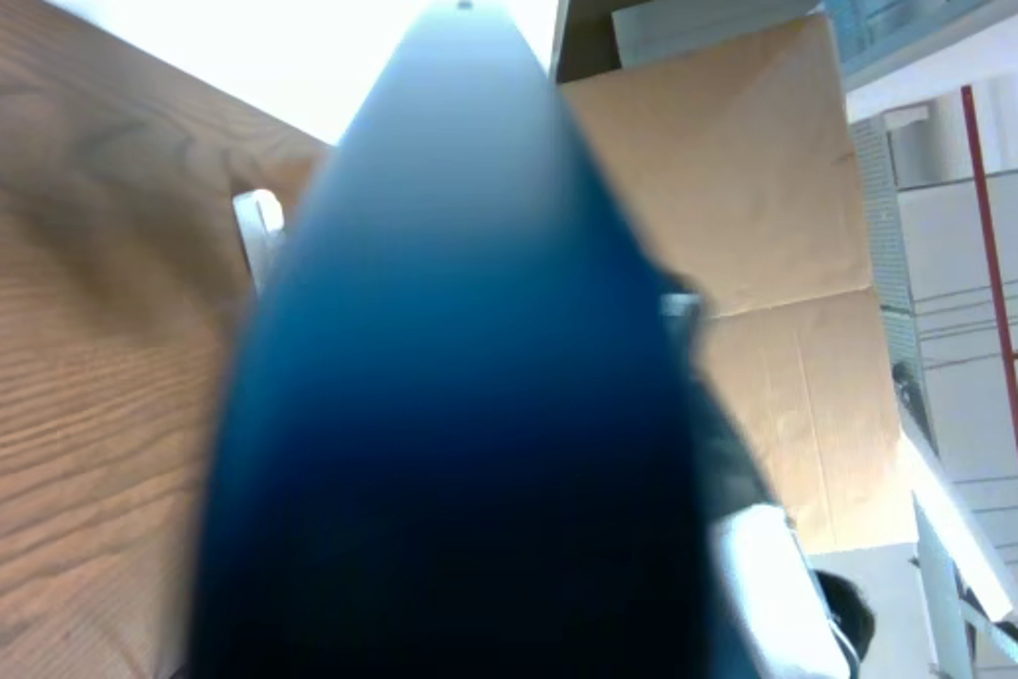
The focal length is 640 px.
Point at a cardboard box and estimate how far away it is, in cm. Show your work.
Location: (715, 127)
Edges: (695, 55), (834, 549)
Span in the image = √((834 − 695)² + (549 − 55)²) = 513 px
True span ≈ 79.6 cm
Distance = focal length × true span ÷ span in the image = 640 × 79.6 ÷ 513 = 99.3 cm
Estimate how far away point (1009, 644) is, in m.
2.735
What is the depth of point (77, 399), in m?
0.373
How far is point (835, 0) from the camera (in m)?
3.038
